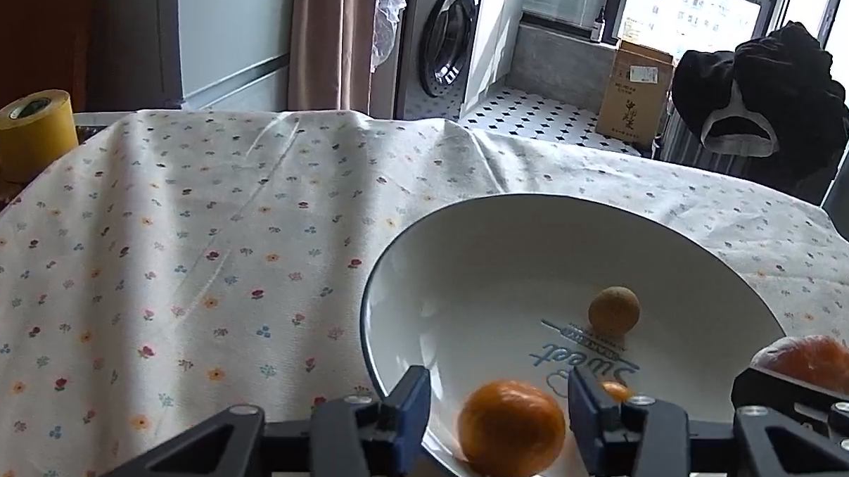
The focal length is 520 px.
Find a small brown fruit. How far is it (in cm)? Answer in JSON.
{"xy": [614, 312], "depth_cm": 25.4}
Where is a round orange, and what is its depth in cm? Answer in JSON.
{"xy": [512, 428], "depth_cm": 16.8}
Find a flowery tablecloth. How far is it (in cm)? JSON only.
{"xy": [156, 261], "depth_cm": 23.8}
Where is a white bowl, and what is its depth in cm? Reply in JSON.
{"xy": [438, 269], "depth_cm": 25.4}
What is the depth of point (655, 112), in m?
2.249
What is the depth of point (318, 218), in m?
0.308
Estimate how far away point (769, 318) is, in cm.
24.7
